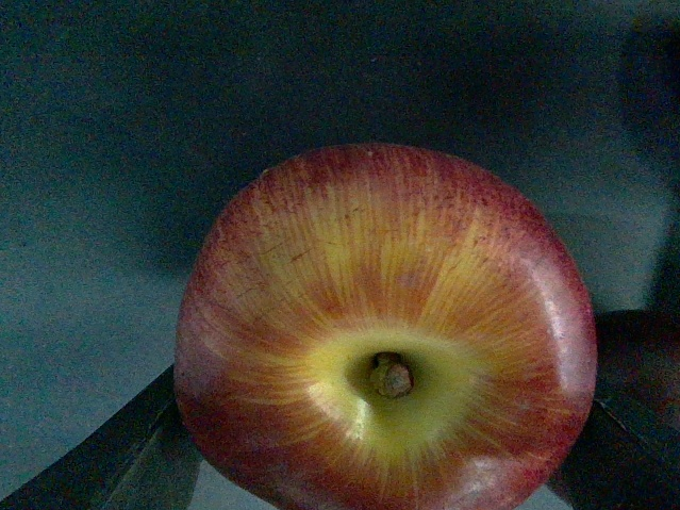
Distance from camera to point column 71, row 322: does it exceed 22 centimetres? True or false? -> false
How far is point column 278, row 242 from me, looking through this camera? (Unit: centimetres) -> around 6.1 centimetres
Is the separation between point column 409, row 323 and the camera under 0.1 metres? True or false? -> true
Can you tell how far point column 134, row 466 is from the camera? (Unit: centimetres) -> around 6.2 centimetres
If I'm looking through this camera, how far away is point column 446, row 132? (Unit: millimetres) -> around 121 millimetres
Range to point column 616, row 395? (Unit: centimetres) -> around 7.7 centimetres
